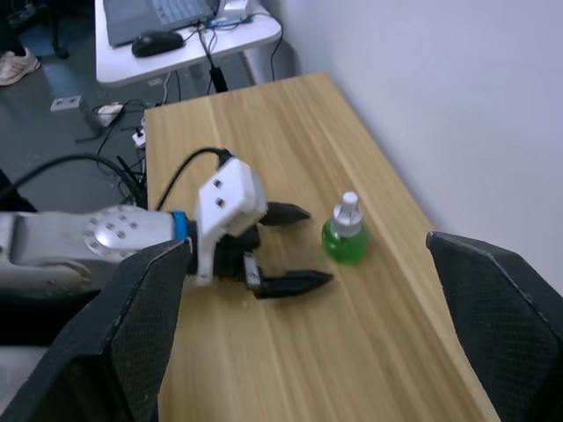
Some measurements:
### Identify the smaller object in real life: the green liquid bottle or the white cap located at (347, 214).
The white cap.

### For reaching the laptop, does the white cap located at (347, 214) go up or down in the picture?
Up.

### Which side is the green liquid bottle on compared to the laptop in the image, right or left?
Right.

